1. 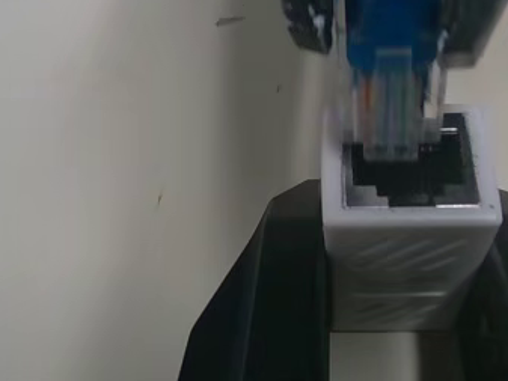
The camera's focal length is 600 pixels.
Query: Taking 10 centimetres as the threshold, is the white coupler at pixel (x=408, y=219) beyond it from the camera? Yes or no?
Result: No.
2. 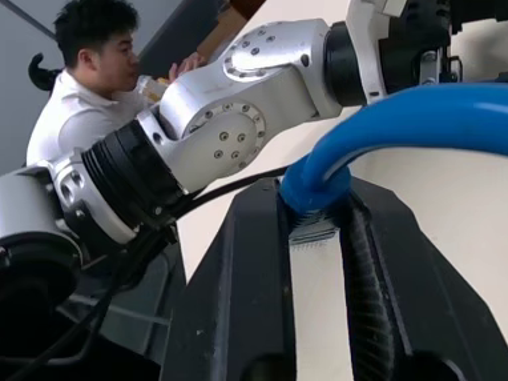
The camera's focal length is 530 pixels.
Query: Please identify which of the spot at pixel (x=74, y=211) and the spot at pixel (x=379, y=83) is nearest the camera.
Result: The spot at pixel (x=379, y=83).
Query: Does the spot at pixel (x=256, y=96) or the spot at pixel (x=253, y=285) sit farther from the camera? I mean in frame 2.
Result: The spot at pixel (x=256, y=96).
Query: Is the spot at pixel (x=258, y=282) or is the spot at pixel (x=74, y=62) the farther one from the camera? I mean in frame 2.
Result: The spot at pixel (x=74, y=62).
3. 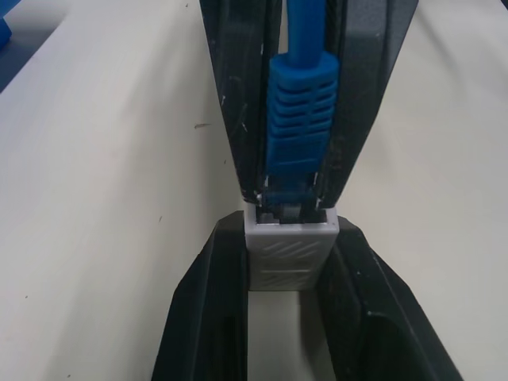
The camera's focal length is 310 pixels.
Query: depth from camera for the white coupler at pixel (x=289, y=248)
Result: Roughly 7.2 centimetres.
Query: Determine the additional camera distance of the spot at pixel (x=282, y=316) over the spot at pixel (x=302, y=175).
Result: Roughly 2.3 centimetres.
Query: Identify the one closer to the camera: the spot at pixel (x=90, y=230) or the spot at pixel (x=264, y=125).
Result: The spot at pixel (x=264, y=125).
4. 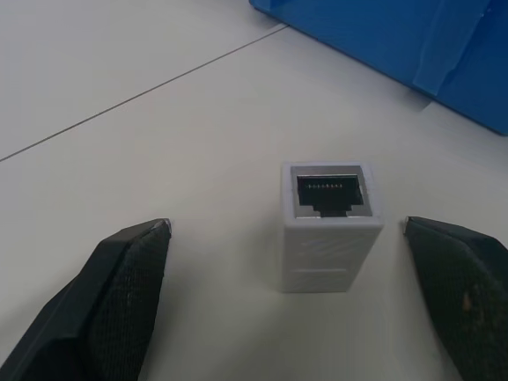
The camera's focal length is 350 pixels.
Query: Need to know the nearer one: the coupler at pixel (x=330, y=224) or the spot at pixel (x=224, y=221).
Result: The coupler at pixel (x=330, y=224).
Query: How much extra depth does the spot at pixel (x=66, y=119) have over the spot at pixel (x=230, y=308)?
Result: Roughly 5.2 centimetres.
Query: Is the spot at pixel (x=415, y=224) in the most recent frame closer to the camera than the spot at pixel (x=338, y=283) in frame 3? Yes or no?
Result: No.
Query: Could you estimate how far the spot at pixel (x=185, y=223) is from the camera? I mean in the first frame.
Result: Roughly 10.7 centimetres.
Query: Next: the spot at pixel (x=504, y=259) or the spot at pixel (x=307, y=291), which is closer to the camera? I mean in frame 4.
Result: The spot at pixel (x=504, y=259).
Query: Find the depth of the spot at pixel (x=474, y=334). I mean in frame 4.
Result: Roughly 6.6 centimetres.
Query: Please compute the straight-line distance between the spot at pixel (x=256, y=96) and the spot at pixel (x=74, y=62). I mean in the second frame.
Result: Roughly 85.5 centimetres.
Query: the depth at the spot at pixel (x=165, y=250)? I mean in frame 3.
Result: Roughly 10.1 centimetres.
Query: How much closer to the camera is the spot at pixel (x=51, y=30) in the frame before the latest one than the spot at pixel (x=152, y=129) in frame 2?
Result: 12.0 centimetres.
